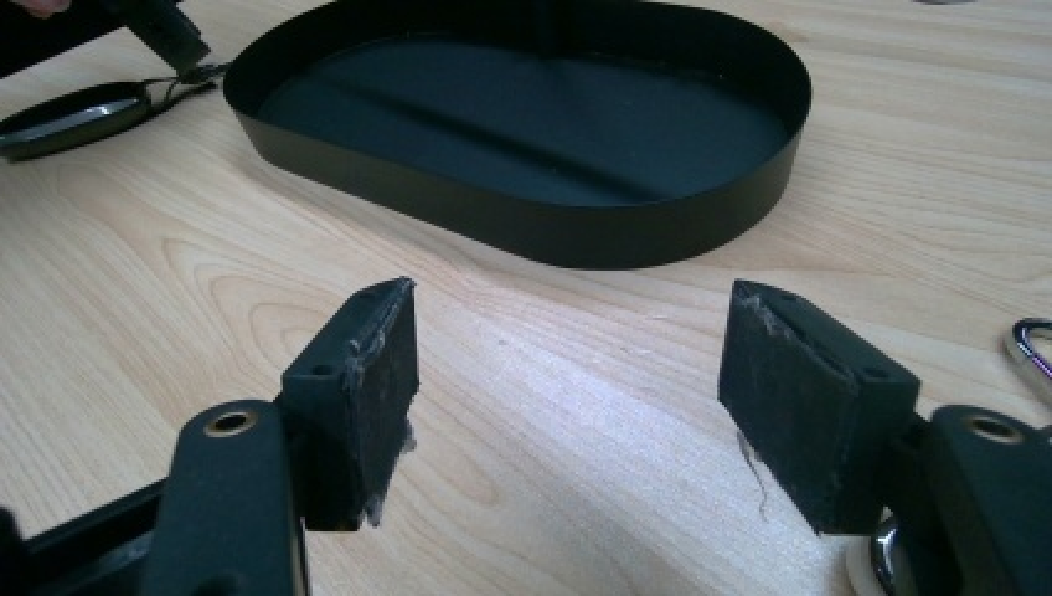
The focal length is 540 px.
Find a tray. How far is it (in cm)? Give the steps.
Position in the image: (571, 127)
Edge pixels: (249, 134), (797, 134)
Size in pixels = 797 - 249 = 548 px
Physical size ≈ 24.5 cm
Distance = focal length · physical size / size in pixels = 540 · 24.5 / 548 = 24.1 cm
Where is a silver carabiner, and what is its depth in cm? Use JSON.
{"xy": [1030, 329], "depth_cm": 15.5}
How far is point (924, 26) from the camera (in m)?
0.28
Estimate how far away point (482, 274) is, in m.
0.20
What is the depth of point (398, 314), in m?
0.09
